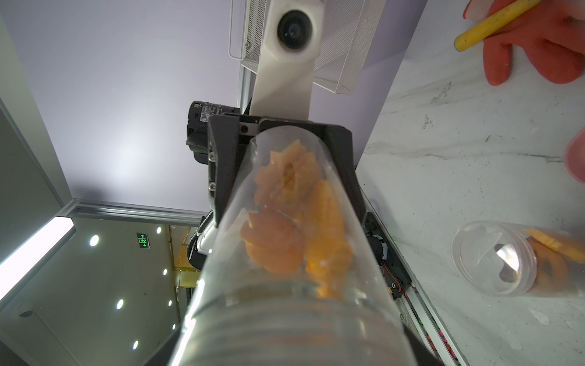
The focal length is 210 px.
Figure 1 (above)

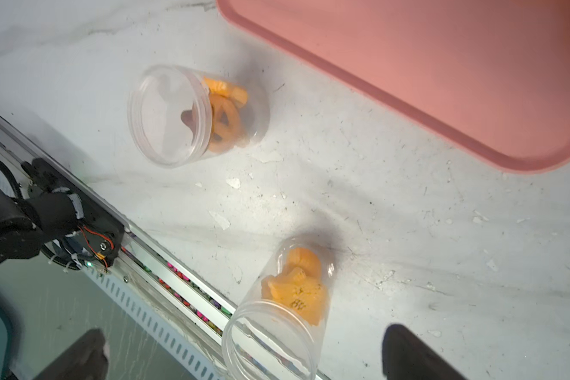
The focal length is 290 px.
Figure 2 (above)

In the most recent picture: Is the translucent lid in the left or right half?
Left
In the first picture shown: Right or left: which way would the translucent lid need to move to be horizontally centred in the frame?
Left
